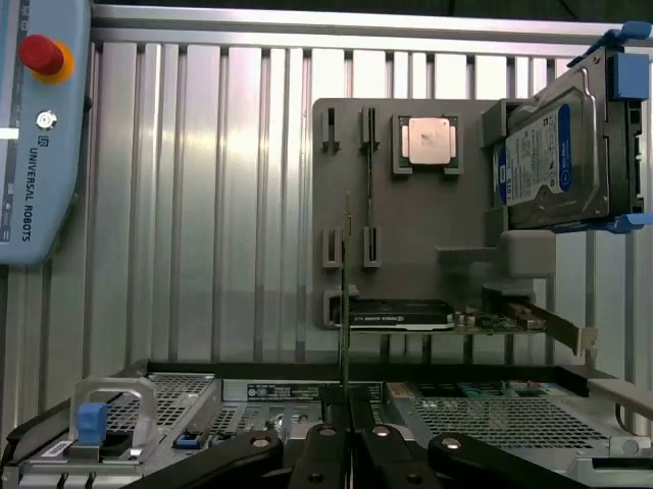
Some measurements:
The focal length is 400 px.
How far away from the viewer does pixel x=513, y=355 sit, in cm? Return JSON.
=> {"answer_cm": 37.9}
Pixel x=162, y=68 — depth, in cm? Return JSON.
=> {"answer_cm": 38.1}
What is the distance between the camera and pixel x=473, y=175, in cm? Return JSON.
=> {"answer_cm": 37.7}
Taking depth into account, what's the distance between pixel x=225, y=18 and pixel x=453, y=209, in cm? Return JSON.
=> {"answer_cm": 28.3}
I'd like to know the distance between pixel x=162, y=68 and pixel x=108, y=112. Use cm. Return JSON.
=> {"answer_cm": 6.6}
